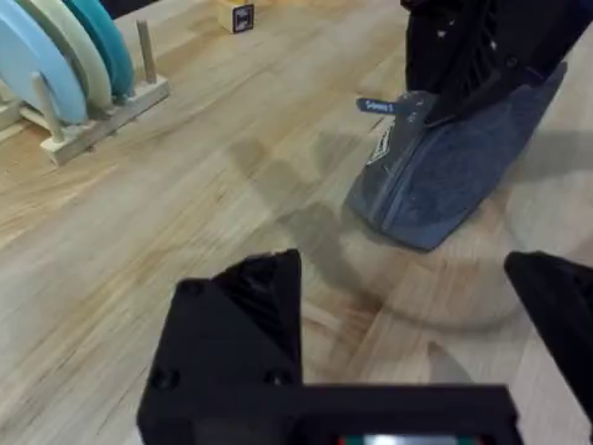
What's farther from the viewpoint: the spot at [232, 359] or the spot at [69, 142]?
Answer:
The spot at [69, 142].
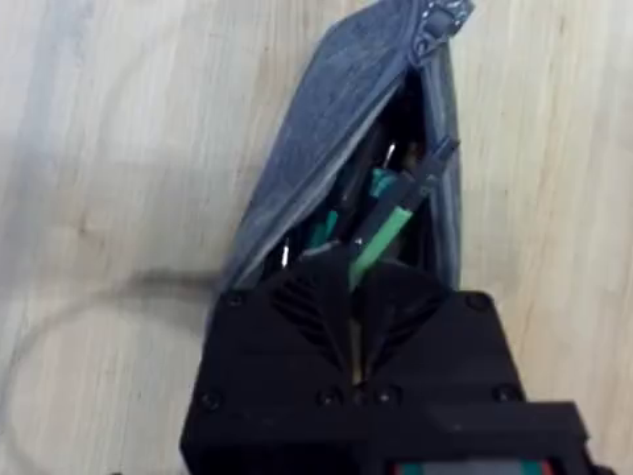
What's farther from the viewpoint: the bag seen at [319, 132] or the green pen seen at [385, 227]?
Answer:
The bag.
